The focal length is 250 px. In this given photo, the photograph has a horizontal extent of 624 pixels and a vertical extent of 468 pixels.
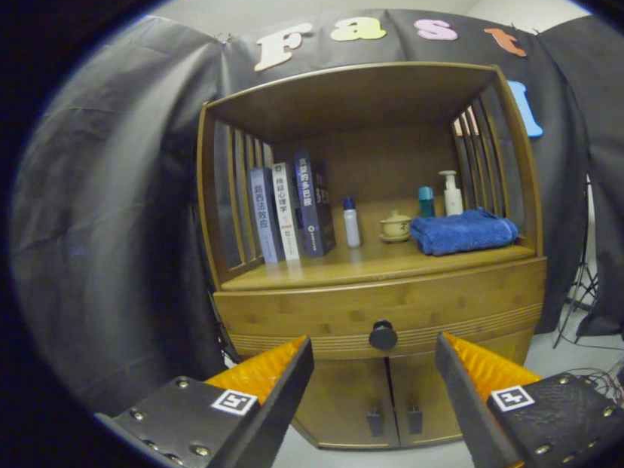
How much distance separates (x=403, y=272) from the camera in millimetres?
326

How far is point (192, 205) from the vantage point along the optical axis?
0.83 meters

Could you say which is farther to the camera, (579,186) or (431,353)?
(579,186)

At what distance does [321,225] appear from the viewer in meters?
0.56

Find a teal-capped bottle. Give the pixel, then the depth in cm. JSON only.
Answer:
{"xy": [426, 200], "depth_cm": 54.0}

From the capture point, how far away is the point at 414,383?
12.79 inches

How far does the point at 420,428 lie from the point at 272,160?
2.870 feet

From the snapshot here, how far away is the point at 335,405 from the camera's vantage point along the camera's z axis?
1.237 feet

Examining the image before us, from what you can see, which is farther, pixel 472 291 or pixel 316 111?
pixel 316 111

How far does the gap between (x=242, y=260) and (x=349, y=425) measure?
1.561ft

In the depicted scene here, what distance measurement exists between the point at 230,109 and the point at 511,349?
73.5 cm

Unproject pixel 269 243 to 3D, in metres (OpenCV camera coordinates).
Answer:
(-0.099, 0.024, 0.562)

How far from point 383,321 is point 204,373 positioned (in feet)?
2.73

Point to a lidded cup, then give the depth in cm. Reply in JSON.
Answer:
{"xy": [396, 226], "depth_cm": 54.5}

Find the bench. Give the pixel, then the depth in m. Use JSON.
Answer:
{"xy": [371, 263], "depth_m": 0.406}

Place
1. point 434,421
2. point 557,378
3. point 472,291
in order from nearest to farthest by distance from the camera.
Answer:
point 557,378, point 472,291, point 434,421

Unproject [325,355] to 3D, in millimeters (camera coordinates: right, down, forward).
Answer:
(12, 221, 353)

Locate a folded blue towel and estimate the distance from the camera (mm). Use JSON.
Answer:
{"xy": [463, 230], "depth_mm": 345}

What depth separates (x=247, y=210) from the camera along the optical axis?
0.54 m

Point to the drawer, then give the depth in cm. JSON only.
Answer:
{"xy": [381, 308], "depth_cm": 32.1}

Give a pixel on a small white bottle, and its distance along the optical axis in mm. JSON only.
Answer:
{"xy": [351, 223], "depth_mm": 590}

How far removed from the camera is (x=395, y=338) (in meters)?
0.29

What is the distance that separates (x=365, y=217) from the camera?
2.207 feet
